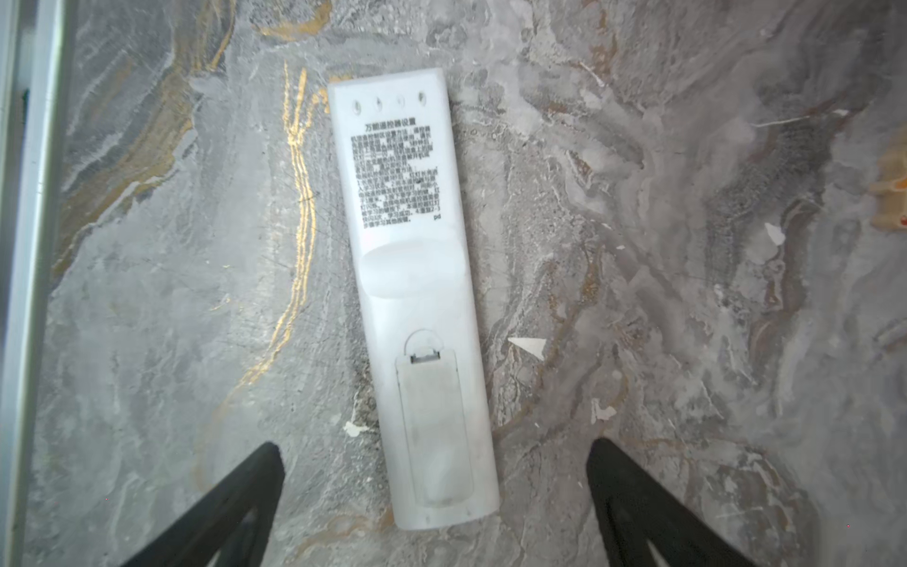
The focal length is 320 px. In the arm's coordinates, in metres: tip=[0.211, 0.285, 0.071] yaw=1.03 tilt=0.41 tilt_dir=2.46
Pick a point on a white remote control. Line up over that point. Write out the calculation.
White remote control: pixel (405, 206)
Going straight down, the gripper lands at: (423, 401)
Offset right in the image ≈ -0.007 m
Offset up in the image ≈ 0.075 m
Image right, in the arm's axes = (cos(yaw), sin(yaw)) = (cos(1.03), sin(1.03)) = (0.515, 0.857)
Image up, in the arm's axes = (-sin(yaw), cos(yaw)) = (-0.857, 0.515)
Move = offset right × image right + offset up × image up = -0.007 × (0.515, 0.857) + 0.075 × (-0.857, 0.515) = (-0.068, 0.033) m
Goal = tip + move = (0.211, 0.285) + (-0.068, 0.033) = (0.143, 0.318) m
Length of the move = √((-0.068)² + 0.033²) = 0.076 m
Lined up before moving (within 0.02 m)? 0.076 ≥ 0.02, so no
